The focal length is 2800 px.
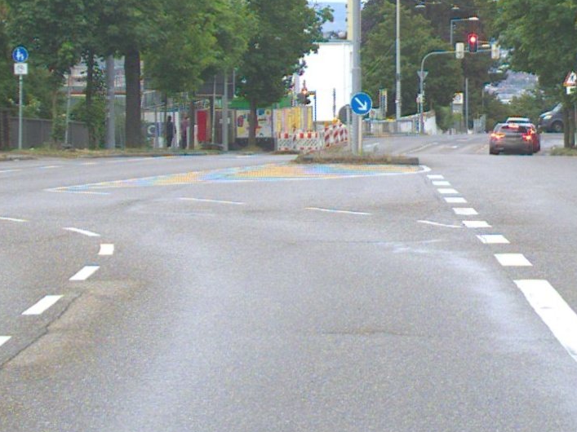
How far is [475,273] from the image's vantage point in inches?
848

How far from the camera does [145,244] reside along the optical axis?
81.2ft

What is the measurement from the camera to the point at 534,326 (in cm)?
1709

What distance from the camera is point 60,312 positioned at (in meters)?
17.7

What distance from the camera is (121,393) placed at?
13.3m

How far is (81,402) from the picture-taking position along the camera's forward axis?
42.3 ft

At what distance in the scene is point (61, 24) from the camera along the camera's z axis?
77994mm

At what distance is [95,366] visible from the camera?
1442 cm
